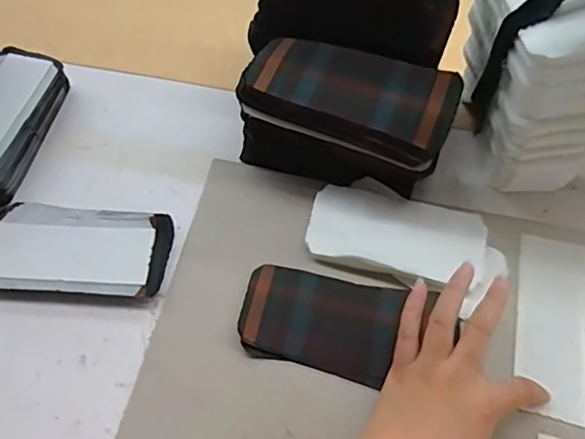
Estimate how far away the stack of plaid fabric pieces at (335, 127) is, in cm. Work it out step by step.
Edges: (235, 89), (447, 138)
Physical size ≈ 19.3 cm
Apparent size = √((447 - 235)² + (138 - 89)²) = 218 px
Focal length ≈ 550 px
Depth = focal length · physical size / apparent size = 550 · 19.3 / 218 = 48.7 cm
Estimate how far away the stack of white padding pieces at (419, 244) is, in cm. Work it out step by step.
Edges: (316, 194), (507, 274)
Physical size ≈ 17.8 cm
Apparent size = √((507 - 316)² + (274 - 194)²) = 207 px
Depth = focal length · physical size / apparent size = 550 · 17.8 / 207 = 47.3 cm
